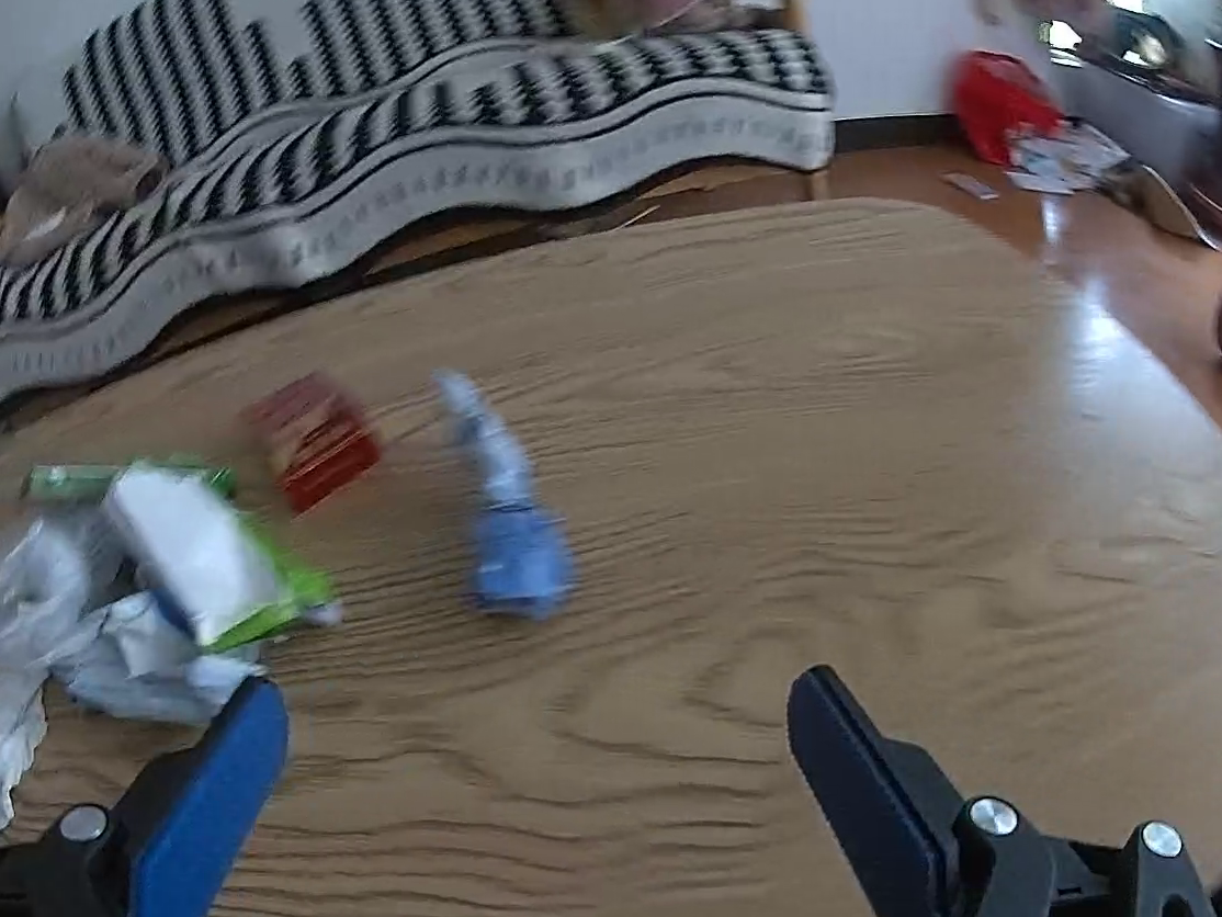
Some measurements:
Measure the width of the red box from the image.
roughly 6.0 cm
dist the black-and-white striped sofa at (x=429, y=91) to the blue wrapper at (x=511, y=513)?
roughly 99.7 cm
Nearer to camera: the green-and-white packet, or the black-and-white striped sofa?
the green-and-white packet
Estimate the true distance between the round wooden table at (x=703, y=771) and the red box at (x=319, y=442).
roughly 25.1 cm
